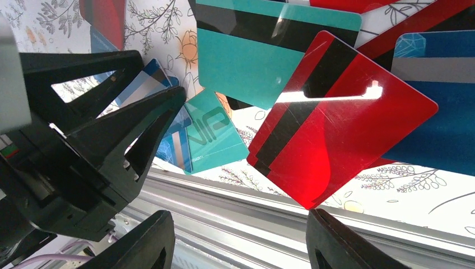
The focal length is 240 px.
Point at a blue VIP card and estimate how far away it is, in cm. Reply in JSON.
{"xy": [218, 148], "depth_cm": 17.8}
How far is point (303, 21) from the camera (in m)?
0.103
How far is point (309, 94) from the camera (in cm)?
11.5
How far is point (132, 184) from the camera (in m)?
0.148
